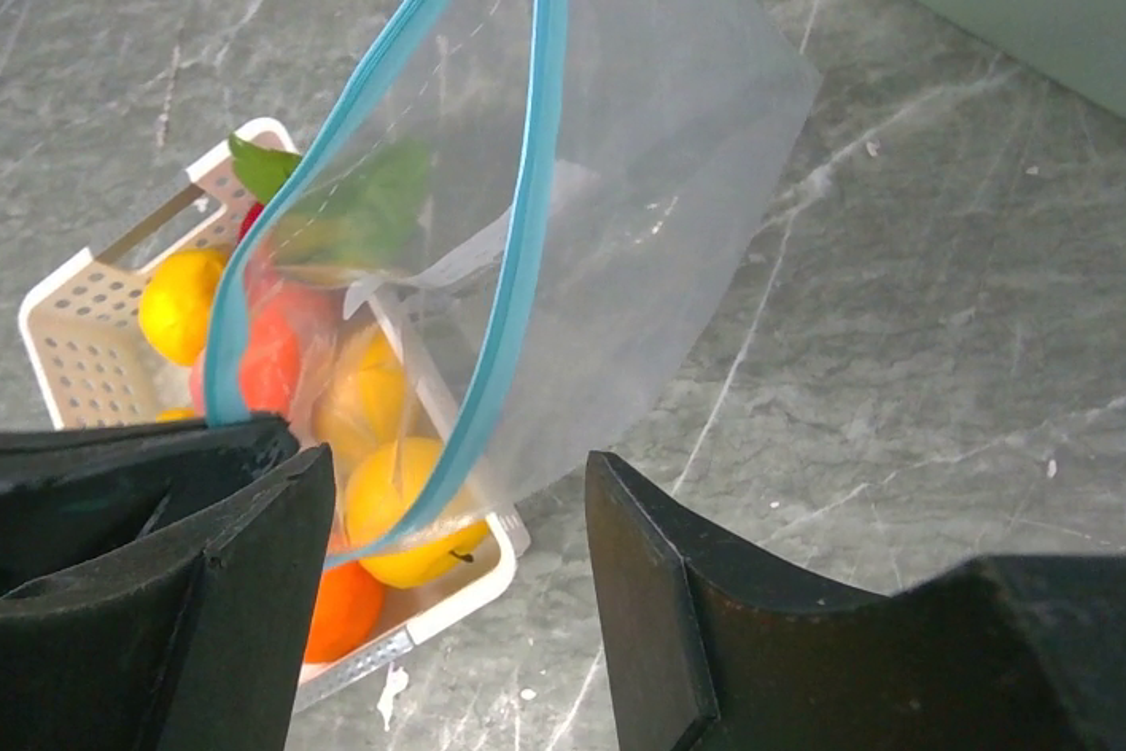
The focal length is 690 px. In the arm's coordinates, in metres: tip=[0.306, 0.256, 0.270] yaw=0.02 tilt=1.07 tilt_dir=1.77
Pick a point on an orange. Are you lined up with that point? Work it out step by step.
Orange: at (180, 290)
Where the gripper would land if it went straight down: (620, 485)
Gap right in the image ≈ -0.248 m
Gap up in the image ≈ 0.116 m
Image right, in the arm's axes = (cos(yaw), sin(yaw)) = (cos(0.02), sin(0.02)) = (1.000, 0.020)
Image up, in the arm's axes = (-sin(yaw), cos(yaw)) = (-0.020, 1.000)
Move = gap right * image right + gap up * image up = -0.248 * (1.000, 0.020) + 0.116 * (-0.020, 1.000) = (-0.250, 0.111) m
New position = tip + move = (0.306, 0.256) + (-0.250, 0.111) = (0.056, 0.367) m
Length of the move = sqrt((-0.250)^2 + 0.111^2) = 0.274 m
Lined up (within 0.02 m)? 0.274 >= 0.02, so no
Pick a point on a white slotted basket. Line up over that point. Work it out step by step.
White slotted basket: at (110, 385)
Where the gripper would land if it went straight down: (620, 485)
Gap right in the image ≈ -0.328 m
Gap up in the image ≈ 0.067 m
Image right, in the arm's axes = (cos(yaw), sin(yaw)) = (cos(0.02), sin(0.02)) = (1.000, 0.020)
Image up, in the arm's axes = (-sin(yaw), cos(yaw)) = (-0.020, 1.000)
Move = gap right * image right + gap up * image up = -0.328 * (1.000, 0.020) + 0.067 * (-0.020, 1.000) = (-0.329, 0.060) m
New position = tip + move = (0.306, 0.256) + (-0.329, 0.060) = (-0.023, 0.316) m
Length of the move = sqrt((-0.329)^2 + 0.060^2) = 0.334 m
Lined up already (within 0.02 m)? 0.334 >= 0.02, so no
